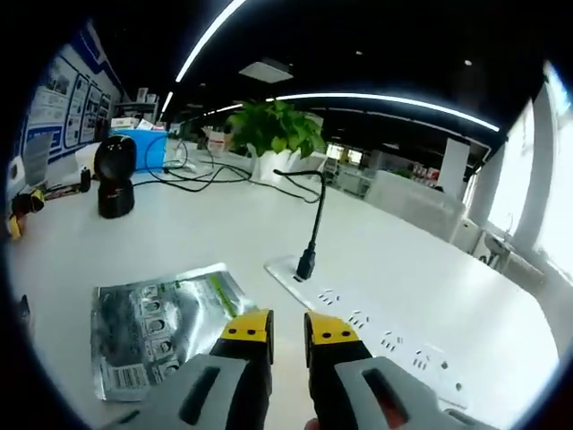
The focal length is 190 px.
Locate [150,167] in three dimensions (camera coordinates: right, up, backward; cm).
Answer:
(-50.6, 18.3, -49.2)

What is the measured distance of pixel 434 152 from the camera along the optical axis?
3962 millimetres

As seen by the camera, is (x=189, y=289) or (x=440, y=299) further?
(x=440, y=299)

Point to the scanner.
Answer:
[115,176]

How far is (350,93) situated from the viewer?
3.388 metres

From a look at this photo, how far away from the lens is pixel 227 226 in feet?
0.975

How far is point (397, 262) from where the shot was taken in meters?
0.305

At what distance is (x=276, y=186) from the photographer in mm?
622

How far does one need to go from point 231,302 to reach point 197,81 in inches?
238.26

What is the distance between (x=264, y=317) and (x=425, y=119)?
500.2cm

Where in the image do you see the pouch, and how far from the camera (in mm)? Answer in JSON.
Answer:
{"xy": [154, 322], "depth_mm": 104}

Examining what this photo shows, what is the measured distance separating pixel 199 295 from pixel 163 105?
721.3 centimetres

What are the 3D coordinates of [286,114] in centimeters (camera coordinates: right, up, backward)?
(-3.5, 35.2, -55.6)

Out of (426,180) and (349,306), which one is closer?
(349,306)

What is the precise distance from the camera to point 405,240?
16.85 inches

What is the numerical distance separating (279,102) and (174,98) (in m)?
6.791

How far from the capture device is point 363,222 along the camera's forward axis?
487 millimetres

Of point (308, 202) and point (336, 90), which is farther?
point (336, 90)

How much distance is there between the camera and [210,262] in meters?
0.203
